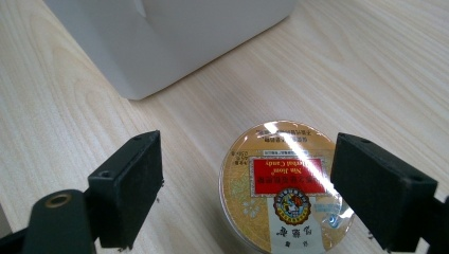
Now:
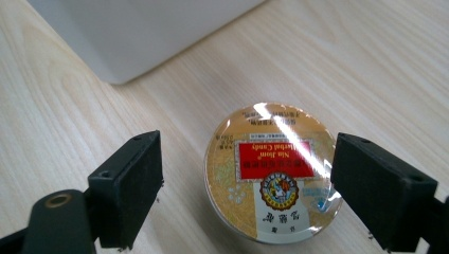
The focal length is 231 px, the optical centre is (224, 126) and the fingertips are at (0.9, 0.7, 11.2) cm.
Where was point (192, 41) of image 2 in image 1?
[207, 61]
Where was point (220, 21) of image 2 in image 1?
[234, 42]
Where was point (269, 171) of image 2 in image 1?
[282, 186]
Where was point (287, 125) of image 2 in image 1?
[299, 142]
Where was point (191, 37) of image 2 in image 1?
[206, 57]
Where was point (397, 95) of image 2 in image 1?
[405, 114]
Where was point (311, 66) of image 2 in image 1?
[321, 85]
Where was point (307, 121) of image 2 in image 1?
[318, 139]
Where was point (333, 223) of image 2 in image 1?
[344, 239]
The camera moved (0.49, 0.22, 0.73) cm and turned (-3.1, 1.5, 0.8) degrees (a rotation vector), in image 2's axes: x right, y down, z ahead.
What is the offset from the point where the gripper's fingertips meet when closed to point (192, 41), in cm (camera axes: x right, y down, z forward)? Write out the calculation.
Match in image 1: (207, 61)
Lens distortion: small
With the camera's turn undone = (207, 61) rotated by (3.1, -1.5, -0.8) degrees = (200, 47)
Shift in x = 200 - 192 = 8 px, too small to triangulate
Estimated depth ~ 15.9 cm
Right of the camera = (x - centre x) * depth / focal length = (192 - 224) * 15.9 / 231 = -2.2 cm
Down from the camera = (y - centre y) * depth / focal length = (41 - 126) * 15.9 / 231 = -5.9 cm
Offset = (right, down, depth) - fingertips = (-2.2, -5.9, 15.9) - (0.9, 0.7, 11.2) = (-3.1, -6.6, 4.7) cm
Is that point where the fingertips would close? no
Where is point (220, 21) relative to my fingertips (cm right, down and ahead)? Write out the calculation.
Match in image 1: (234, 42)
Lens distortion: small
With the camera's turn undone = (234, 42) rotated by (3.1, -1.5, -0.8) degrees = (227, 28)
Shift in x = 227 - 220 = 7 px, too small to triangulate
Estimated depth ~ 16.3 cm
Right of the camera = (x - centre x) * depth / focal length = (220 - 224) * 16.3 / 231 = -0.3 cm
Down from the camera = (y - centre y) * depth / focal length = (21 - 126) * 16.3 / 231 = -7.4 cm
Offset = (right, down, depth) - fingertips = (-0.3, -7.4, 16.3) - (0.9, 0.7, 11.2) = (-1.2, -8.1, 5.1) cm
Is that point where the fingertips would close? no
